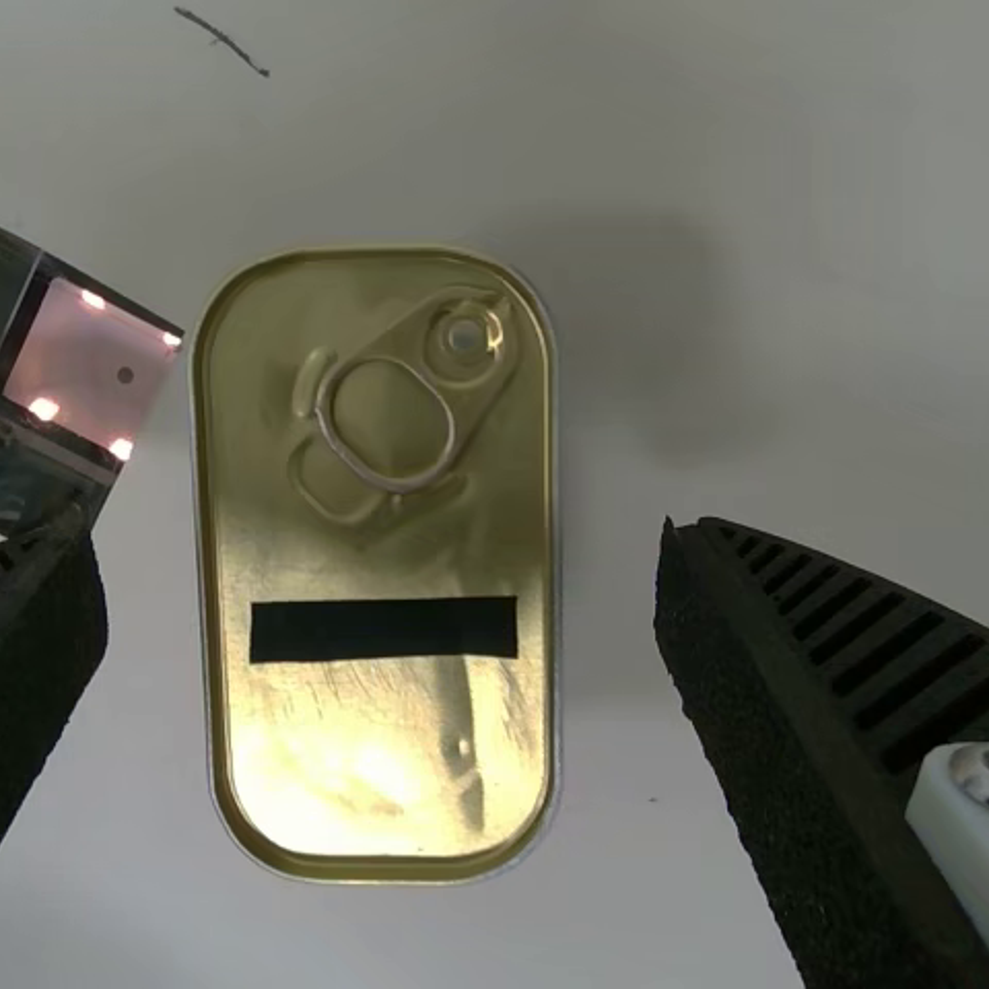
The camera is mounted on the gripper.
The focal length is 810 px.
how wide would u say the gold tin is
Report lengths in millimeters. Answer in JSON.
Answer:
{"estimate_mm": 56}
